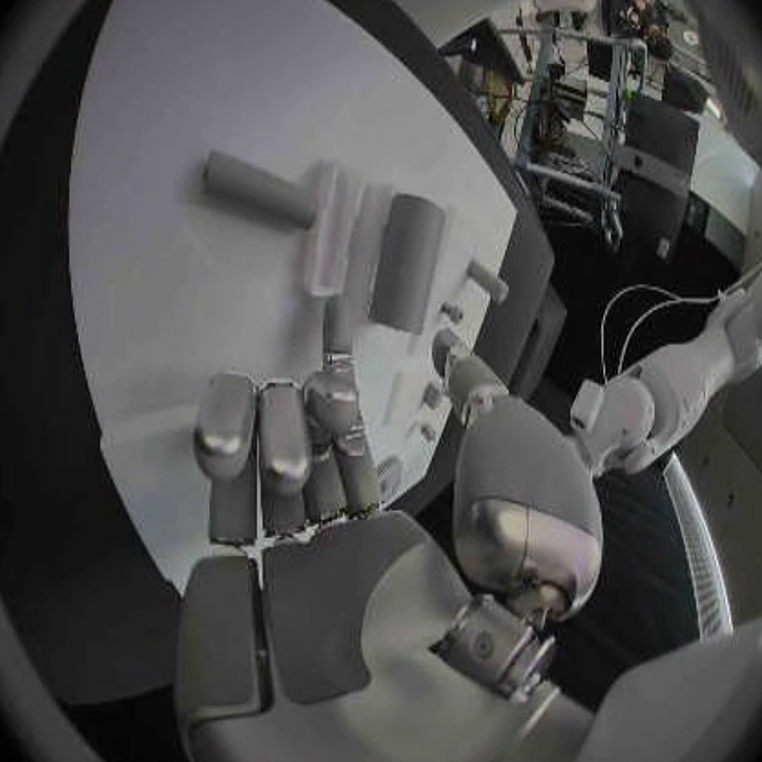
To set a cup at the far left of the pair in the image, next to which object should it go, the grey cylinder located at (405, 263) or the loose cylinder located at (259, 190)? the loose cylinder
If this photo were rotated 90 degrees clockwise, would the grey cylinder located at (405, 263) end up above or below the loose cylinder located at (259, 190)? below
